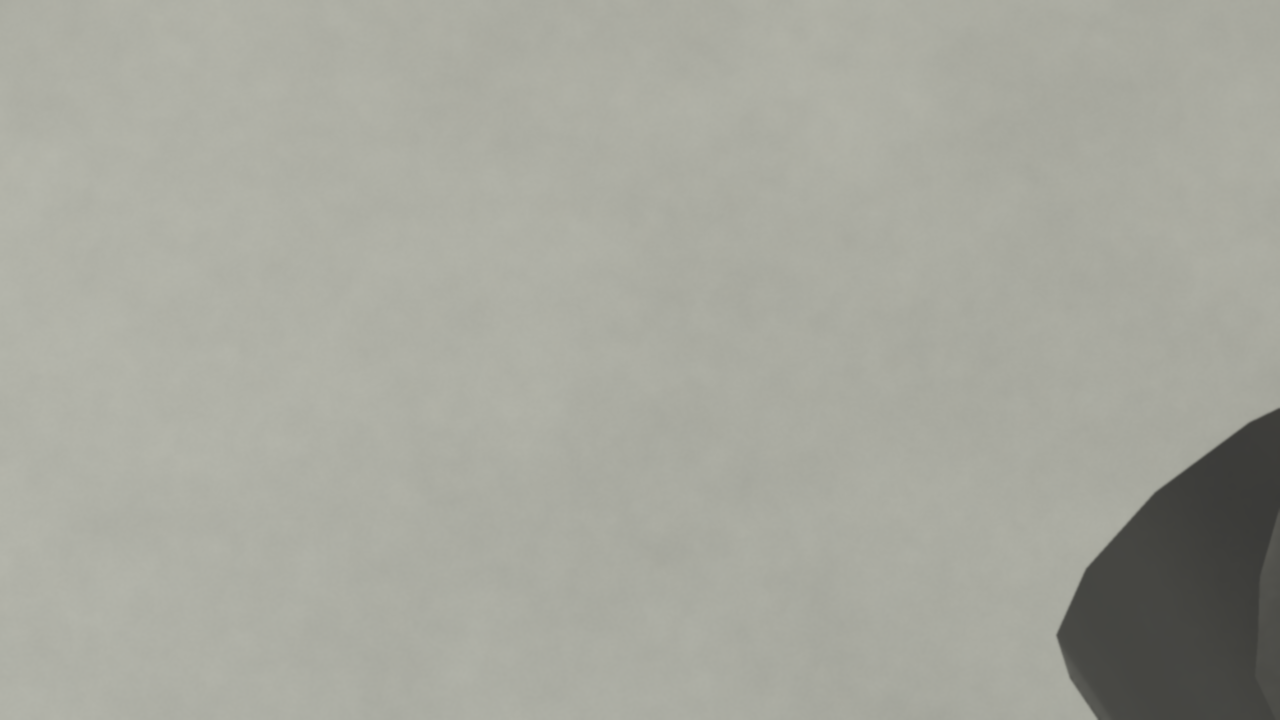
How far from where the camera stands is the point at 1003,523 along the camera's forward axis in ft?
3.40

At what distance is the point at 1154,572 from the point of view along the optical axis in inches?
32.01

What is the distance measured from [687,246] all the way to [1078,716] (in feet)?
0.46

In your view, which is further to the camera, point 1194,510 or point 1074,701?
point 1074,701

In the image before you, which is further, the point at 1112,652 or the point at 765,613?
the point at 765,613

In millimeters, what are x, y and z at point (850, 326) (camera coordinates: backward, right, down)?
(-1062, 45, -7)

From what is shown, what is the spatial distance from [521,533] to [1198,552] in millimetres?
256

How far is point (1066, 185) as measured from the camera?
108.1cm

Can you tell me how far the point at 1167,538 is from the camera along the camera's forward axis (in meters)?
0.81

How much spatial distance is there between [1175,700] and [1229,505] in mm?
33

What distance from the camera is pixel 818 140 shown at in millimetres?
1088

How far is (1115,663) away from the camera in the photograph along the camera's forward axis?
82.3 cm

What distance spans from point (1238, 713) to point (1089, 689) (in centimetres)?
4.1

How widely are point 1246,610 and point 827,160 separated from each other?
0.30 metres

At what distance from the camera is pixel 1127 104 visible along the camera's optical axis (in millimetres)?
1093

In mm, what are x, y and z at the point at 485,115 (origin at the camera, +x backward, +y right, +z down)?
(-1093, -34, -54)

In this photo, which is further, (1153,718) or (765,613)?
(765,613)

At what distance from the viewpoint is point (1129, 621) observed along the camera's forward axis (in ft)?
2.68

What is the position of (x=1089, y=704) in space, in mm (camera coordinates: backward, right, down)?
(-849, 77, 59)

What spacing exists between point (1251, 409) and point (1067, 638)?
0.23 metres

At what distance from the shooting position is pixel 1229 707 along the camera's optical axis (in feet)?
2.63
